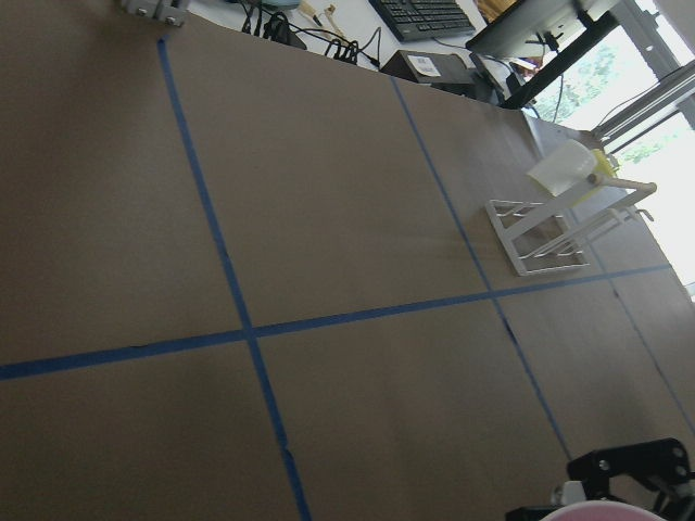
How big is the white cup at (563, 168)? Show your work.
Real size ≈ 8.3 cm
Endpoints: (543, 185), (588, 149)
Size in the image = √((588 − 543)² + (185 − 149)²) = 58 px
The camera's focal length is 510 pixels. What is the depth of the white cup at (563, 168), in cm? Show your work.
Depth = focal length × real size / size in the image = 510 × 8.3 / 58 = 73.0 cm
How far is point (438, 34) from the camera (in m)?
1.272
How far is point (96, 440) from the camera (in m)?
0.345
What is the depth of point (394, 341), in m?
0.559
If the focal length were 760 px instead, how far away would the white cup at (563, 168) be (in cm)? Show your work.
Depth = focal length × real size / size in the image = 760 × 8.3 / 58 = 108.8 cm
